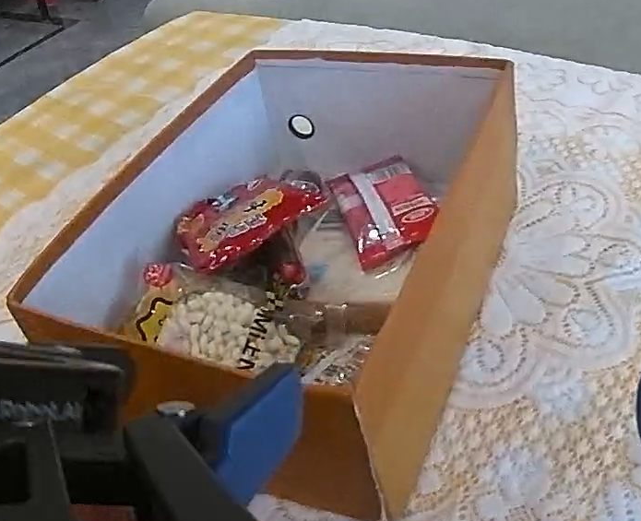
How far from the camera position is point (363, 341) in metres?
0.38

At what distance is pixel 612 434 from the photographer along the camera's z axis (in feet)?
1.10

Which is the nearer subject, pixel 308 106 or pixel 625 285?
pixel 625 285

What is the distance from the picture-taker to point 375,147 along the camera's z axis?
20.78 inches

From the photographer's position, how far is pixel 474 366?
1.294ft

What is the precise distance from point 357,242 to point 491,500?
6.96 inches

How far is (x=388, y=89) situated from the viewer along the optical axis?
19.30 inches

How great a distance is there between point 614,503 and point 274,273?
224 mm

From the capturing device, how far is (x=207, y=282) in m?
0.39

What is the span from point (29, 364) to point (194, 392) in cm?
16.2

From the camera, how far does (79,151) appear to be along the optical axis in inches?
27.49

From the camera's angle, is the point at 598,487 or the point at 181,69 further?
the point at 181,69

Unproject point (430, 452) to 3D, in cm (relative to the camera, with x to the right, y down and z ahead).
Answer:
(5.5, 10.2, 35.7)

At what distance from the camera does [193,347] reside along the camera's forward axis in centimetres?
36.8

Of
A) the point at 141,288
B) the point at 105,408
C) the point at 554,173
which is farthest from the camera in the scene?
the point at 554,173

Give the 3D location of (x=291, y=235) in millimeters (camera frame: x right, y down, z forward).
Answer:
(-18, -15, 425)

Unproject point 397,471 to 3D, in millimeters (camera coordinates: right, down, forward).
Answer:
(33, 99, 315)

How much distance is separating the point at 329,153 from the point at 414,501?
29.9cm

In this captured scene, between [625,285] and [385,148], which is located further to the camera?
[385,148]

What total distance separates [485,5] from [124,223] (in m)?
0.58

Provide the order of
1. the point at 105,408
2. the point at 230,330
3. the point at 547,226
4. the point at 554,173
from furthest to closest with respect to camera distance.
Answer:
the point at 554,173
the point at 547,226
the point at 230,330
the point at 105,408

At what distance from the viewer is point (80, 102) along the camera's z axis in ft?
2.61

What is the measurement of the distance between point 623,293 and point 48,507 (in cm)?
40.5
